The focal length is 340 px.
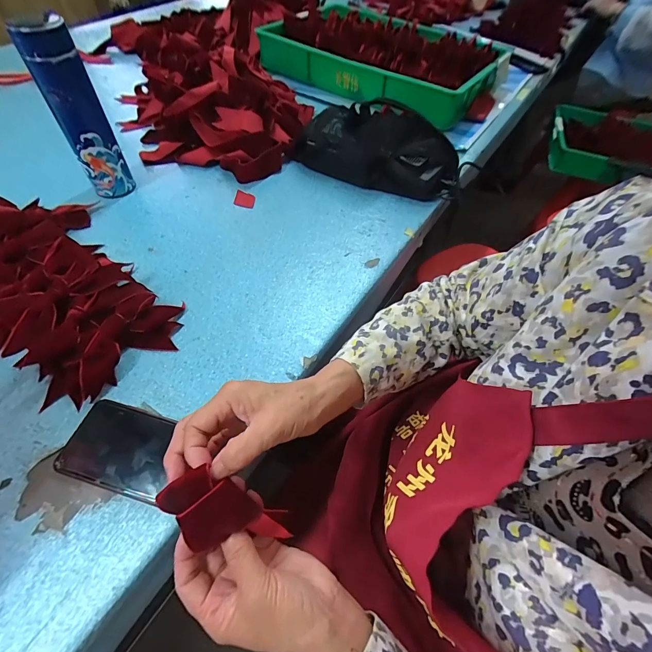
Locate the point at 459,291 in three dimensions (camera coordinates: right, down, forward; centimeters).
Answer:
(13.6, -3.5, 35.0)

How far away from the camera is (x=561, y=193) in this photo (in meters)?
1.235

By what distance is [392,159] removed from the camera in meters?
0.584

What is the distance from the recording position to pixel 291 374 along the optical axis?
16.11 inches

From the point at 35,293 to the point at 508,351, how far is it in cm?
50.7

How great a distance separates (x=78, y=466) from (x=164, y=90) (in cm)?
71.1

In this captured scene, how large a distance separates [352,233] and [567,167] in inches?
37.78

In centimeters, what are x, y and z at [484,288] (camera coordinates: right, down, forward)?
(14.8, -3.5, 32.0)

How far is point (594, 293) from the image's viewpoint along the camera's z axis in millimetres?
199

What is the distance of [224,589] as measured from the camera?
254 millimetres

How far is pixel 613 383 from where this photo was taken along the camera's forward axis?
0.580ft

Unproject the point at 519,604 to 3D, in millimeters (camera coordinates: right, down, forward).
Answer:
(107, 154, 191)

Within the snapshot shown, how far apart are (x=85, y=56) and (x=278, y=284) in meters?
0.916

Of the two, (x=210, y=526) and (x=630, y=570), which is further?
(x=210, y=526)

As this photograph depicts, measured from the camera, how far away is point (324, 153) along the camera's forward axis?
617mm

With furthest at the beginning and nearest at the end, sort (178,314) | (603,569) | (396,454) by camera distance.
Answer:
(178,314) > (396,454) > (603,569)

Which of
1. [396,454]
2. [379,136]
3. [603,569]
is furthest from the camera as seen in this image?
[379,136]

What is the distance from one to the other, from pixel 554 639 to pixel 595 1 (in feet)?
5.725

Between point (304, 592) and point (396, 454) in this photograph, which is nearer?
point (304, 592)

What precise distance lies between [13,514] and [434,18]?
5.521 ft

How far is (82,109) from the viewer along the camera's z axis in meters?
0.475

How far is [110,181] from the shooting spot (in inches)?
21.81

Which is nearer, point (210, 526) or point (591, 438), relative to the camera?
point (591, 438)
